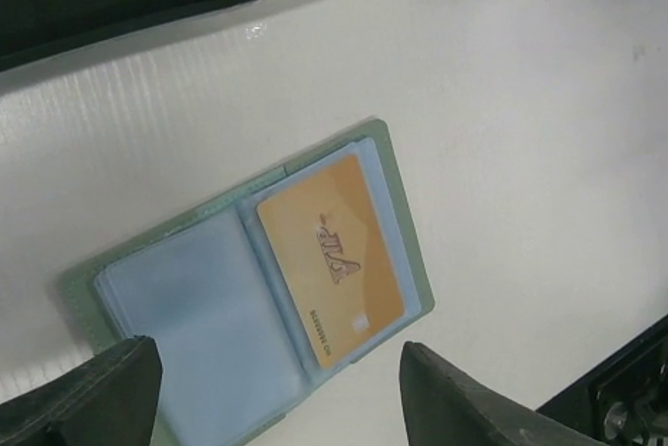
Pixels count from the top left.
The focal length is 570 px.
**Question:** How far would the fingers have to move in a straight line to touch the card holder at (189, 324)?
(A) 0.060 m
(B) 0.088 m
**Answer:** (B)

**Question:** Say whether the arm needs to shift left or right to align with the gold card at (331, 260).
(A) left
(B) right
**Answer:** (B)

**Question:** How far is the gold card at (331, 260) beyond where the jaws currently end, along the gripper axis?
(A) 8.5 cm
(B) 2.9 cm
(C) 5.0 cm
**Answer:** (A)

